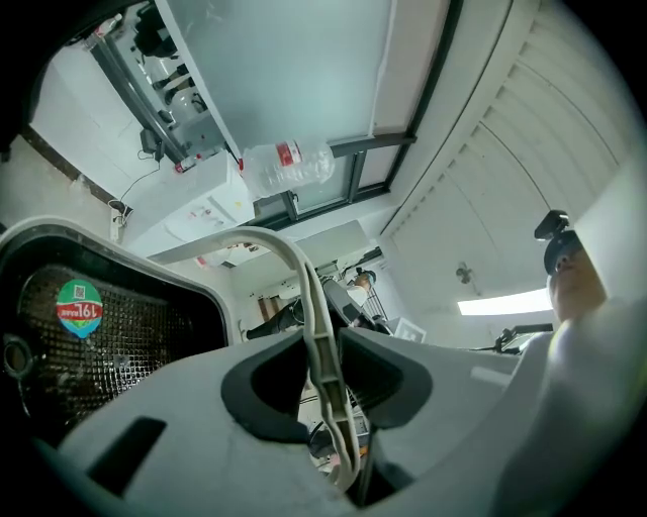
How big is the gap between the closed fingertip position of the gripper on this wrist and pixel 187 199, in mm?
807

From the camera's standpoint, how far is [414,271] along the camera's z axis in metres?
2.874

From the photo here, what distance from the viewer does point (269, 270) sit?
6.163ft

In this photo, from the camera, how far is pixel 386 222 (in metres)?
2.786

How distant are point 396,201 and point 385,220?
494mm

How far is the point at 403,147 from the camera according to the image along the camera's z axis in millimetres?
1516

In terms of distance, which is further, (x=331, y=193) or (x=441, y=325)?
(x=441, y=325)

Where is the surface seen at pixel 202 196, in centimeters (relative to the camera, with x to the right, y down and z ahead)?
(-52.6, -25.6, 54.0)

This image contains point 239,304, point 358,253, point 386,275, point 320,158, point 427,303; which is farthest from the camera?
point 386,275

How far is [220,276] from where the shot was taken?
1593 mm

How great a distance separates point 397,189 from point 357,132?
1200mm

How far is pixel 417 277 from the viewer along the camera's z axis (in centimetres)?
286.0

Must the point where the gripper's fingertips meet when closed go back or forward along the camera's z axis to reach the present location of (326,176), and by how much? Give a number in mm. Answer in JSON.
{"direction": "forward", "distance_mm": 655}

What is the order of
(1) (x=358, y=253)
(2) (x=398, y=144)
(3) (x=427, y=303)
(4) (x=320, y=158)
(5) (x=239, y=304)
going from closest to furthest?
1. (4) (x=320, y=158)
2. (2) (x=398, y=144)
3. (5) (x=239, y=304)
4. (1) (x=358, y=253)
5. (3) (x=427, y=303)

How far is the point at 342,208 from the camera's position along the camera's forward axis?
2.139 metres

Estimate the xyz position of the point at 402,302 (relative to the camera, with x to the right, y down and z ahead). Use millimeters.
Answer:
(3634, 2182, 6357)

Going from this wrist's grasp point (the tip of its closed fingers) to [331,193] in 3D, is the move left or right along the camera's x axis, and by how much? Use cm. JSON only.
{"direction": "right", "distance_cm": 9.3}

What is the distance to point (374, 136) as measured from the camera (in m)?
1.264

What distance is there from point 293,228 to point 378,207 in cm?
129.6

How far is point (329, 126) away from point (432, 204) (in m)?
1.774

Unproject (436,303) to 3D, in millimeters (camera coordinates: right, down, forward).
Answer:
(2155, 931, 2457)

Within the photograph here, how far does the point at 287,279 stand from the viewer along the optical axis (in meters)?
1.866

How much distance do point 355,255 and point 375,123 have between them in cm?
161.1

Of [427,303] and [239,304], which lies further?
[427,303]

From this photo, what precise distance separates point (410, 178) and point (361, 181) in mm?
673

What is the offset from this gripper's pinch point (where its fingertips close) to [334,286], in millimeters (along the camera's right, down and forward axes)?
(9, -3, 130)
